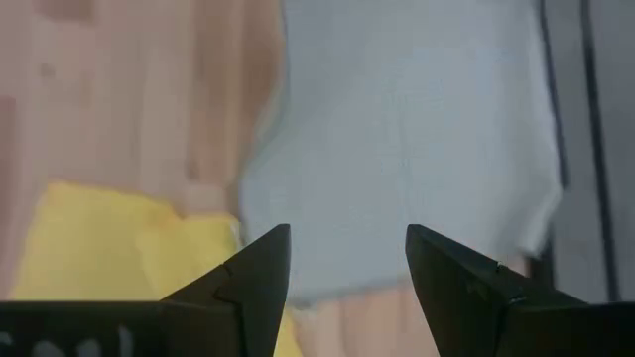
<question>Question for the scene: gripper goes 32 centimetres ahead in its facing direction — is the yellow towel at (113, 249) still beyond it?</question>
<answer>no</answer>
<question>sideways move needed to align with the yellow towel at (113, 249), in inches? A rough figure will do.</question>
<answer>left by 8 inches</answer>
